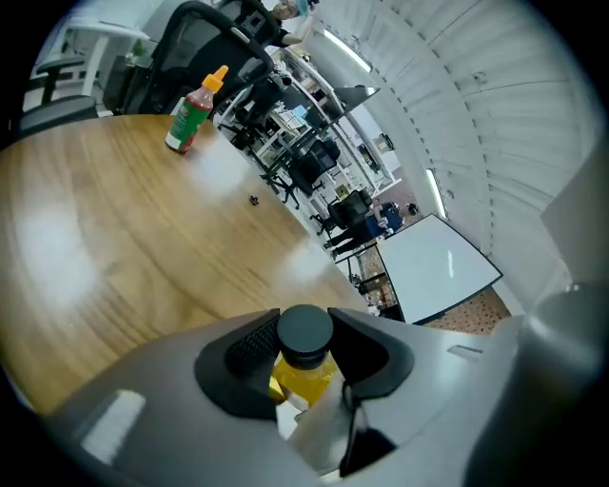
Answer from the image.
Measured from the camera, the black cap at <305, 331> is 8 cm away.
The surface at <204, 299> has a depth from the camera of 15 cm.
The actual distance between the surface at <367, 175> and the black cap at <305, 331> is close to 345 cm.
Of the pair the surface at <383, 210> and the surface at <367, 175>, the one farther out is the surface at <367, 175>.
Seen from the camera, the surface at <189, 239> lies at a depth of 17 cm.
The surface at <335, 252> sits 273 cm from the camera.
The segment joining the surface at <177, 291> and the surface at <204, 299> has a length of 3 cm.
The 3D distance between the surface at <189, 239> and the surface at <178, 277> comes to 6 cm.
